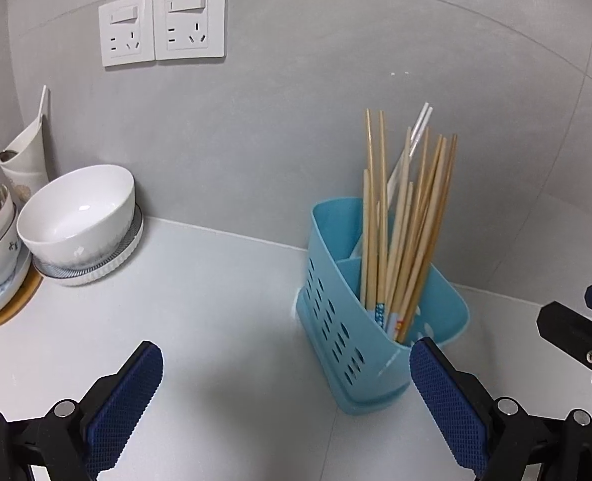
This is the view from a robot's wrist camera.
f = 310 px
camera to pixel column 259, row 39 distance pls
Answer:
26.1 centimetres
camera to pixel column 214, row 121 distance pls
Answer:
32.9 centimetres
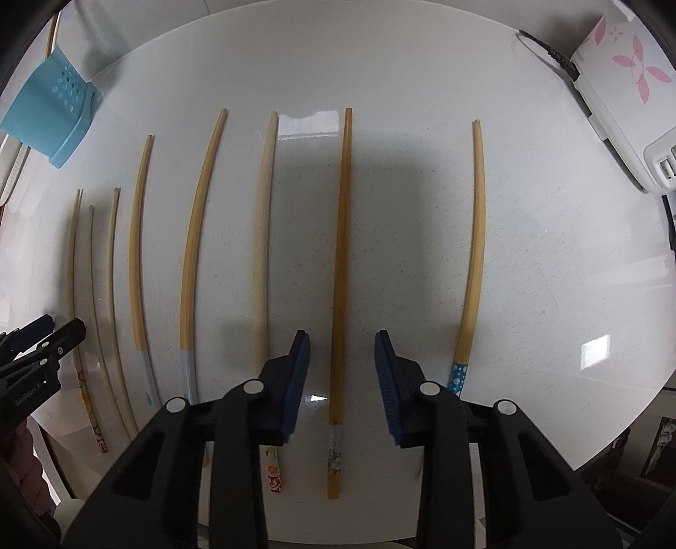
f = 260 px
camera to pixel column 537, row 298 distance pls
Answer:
13.4 centimetres
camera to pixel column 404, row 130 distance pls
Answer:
14.7 centimetres
